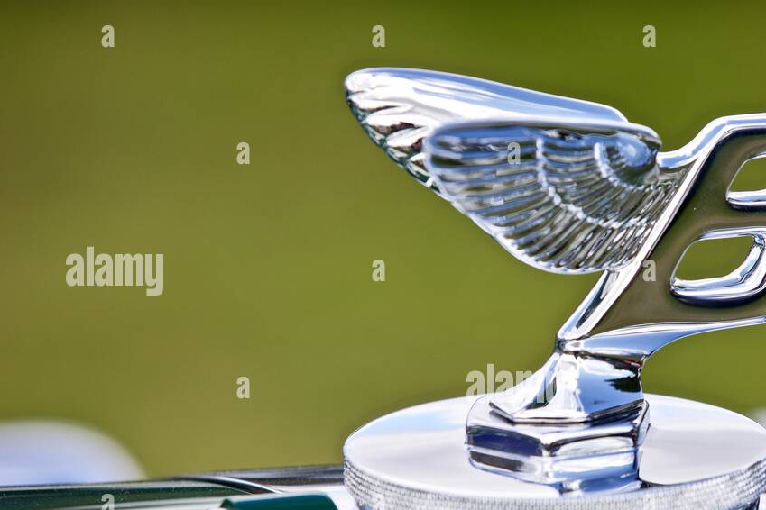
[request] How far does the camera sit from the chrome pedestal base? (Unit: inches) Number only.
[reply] 14.1
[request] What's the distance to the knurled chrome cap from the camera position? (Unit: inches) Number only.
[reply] 14.1
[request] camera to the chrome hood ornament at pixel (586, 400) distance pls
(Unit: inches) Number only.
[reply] 15.0
